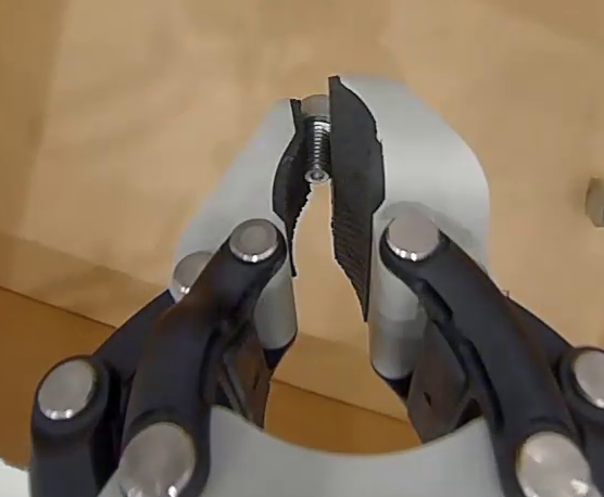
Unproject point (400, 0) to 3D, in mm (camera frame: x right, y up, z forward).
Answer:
(29, 79, 156)

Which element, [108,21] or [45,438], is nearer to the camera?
[45,438]

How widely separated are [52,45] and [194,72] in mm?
51

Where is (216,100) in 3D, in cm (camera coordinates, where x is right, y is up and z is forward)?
(-3.3, 5.1, 18.1)

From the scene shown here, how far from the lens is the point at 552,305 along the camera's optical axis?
200 mm

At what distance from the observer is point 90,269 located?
0.218 meters

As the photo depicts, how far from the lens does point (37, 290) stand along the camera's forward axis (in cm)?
22.4

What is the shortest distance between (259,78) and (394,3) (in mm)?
53

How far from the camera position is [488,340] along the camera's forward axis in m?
0.075

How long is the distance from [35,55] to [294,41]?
9.2cm

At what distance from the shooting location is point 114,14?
0.172m

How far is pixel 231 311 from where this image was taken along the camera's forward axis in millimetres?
84

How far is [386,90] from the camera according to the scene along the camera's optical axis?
108 mm

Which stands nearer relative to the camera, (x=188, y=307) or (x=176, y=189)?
(x=188, y=307)

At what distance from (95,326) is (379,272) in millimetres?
167

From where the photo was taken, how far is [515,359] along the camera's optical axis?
0.073 m

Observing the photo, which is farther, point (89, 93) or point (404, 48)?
point (89, 93)

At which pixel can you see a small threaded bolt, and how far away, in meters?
(315,140), 0.122 meters
